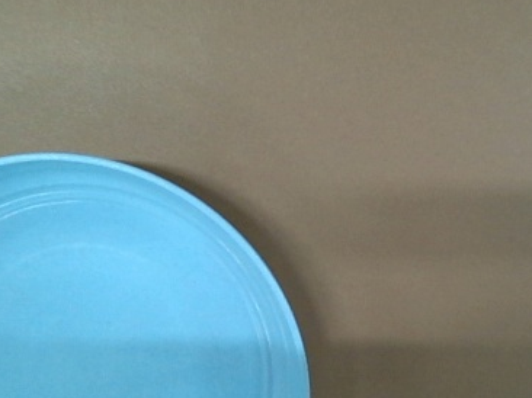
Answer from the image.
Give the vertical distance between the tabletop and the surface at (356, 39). approx. 0.000 meters
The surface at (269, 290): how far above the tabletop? approx. 0.017 meters
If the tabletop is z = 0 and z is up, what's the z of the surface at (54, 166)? approx. 0.016 meters
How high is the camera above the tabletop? approx. 0.241 meters
